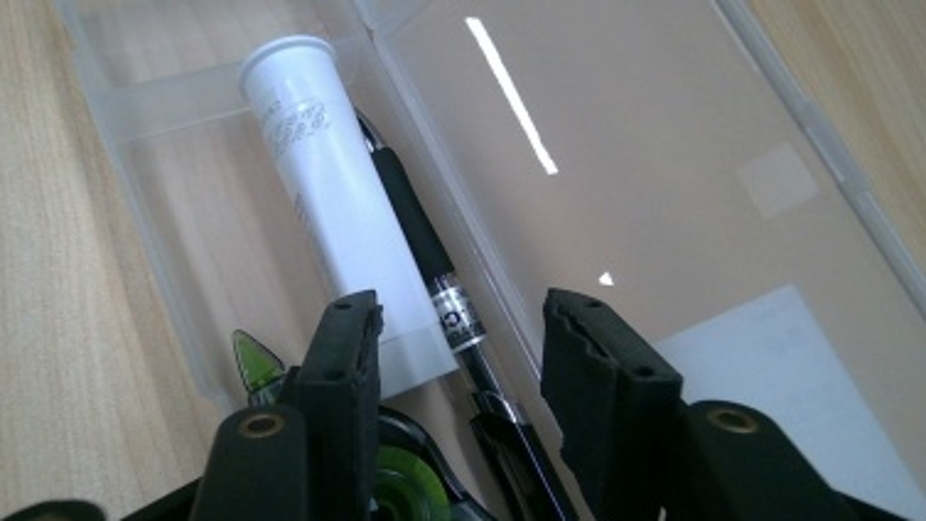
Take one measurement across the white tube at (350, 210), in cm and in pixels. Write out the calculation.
Real size ≈ 1.9 cm
Endpoints: (310, 227), (386, 197)
Size in pixels = sqrt((386 - 310)^2 + (227 - 197)^2) = 82 px
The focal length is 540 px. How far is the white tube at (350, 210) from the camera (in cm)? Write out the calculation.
Depth = focal length * real size / size in pixels = 540 * 1.9 / 82 = 12.5 cm
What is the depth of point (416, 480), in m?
0.11
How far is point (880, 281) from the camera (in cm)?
18.7
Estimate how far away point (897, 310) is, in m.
0.18
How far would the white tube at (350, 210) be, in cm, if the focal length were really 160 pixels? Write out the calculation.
Depth = focal length * real size / size in pixels = 160 * 1.9 / 82 = 3.7 cm
